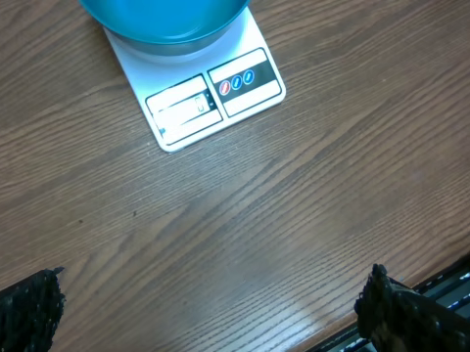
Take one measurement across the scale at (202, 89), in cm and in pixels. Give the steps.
Actual size ≈ 15.2 cm
Opposite edges: (134, 93), (261, 34)
Size in the image = sqrt((261 - 134)^2 + (93 - 34)^2) = 140 px
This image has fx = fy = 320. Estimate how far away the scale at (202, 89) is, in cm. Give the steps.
Distance = focal length * actual size / size in the image = 320 * 15.2 / 140 = 34.7 cm
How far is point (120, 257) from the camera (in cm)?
34.2
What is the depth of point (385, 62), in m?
0.376
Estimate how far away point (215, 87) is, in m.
0.341
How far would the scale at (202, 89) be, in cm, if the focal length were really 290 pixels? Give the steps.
Distance = focal length * actual size / size in the image = 290 * 15.2 / 140 = 31.5 cm
